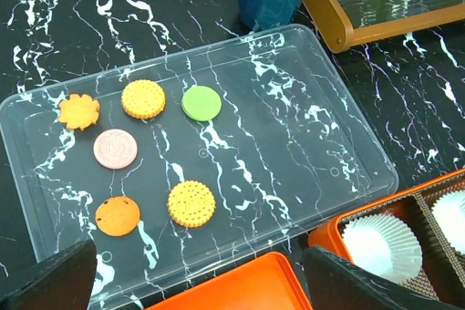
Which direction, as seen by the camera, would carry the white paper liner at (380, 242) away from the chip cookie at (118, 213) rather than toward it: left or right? right
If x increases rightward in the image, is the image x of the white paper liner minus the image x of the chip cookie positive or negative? positive
